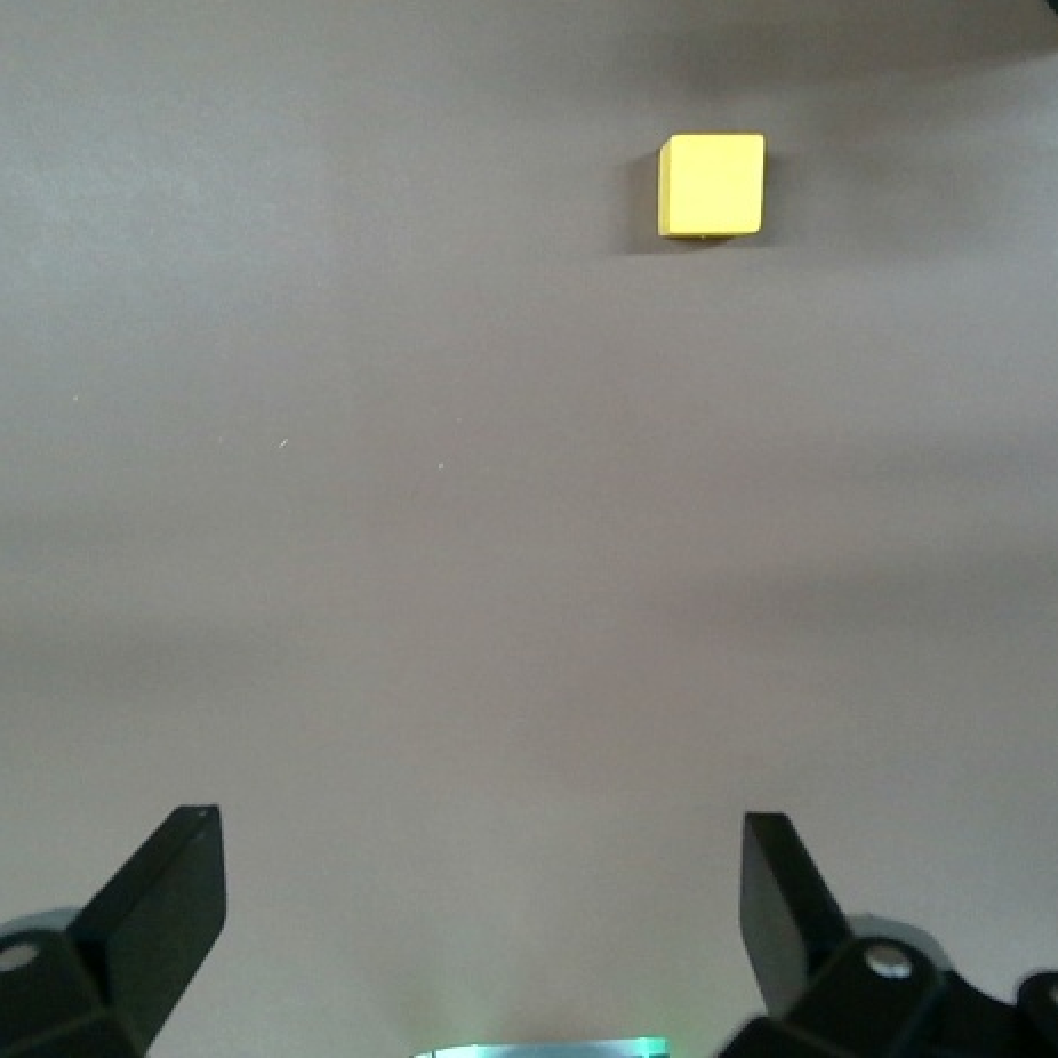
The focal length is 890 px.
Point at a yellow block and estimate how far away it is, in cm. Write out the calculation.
Pixel: (709, 167)
Endpoints: (659, 185), (762, 185)
Size in the image = 762 - 659 = 103 px
Real size: about 5.5 cm
Distance = focal length * real size / size in the image = 890 * 5.5 / 103 = 47.5 cm
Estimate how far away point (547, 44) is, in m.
0.499
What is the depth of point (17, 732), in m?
0.602
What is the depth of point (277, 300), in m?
0.533
